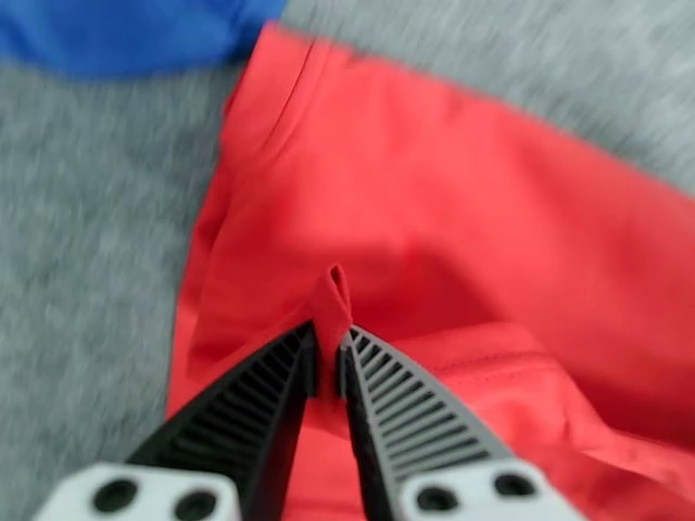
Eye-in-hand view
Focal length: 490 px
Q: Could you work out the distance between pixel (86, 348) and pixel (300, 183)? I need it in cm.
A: approx. 10.6 cm
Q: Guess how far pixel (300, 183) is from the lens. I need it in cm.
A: approx. 19.2 cm
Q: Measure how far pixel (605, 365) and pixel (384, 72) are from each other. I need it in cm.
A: approx. 14.8 cm
